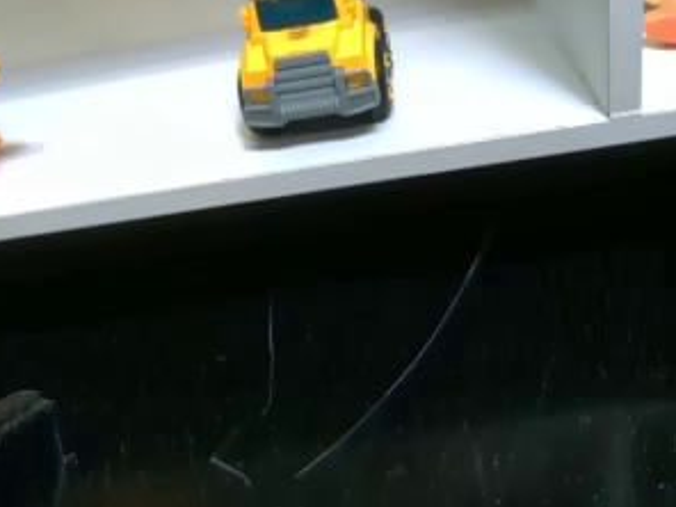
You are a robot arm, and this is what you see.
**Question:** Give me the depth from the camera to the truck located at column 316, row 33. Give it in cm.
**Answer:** 29.1

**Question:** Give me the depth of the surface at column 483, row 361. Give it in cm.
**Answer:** 32.0

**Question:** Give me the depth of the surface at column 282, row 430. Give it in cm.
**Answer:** 31.2

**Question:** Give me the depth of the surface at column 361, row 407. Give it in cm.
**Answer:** 31.3

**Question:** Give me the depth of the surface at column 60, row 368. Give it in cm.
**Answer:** 37.7

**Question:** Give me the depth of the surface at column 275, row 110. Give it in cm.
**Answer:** 29.5

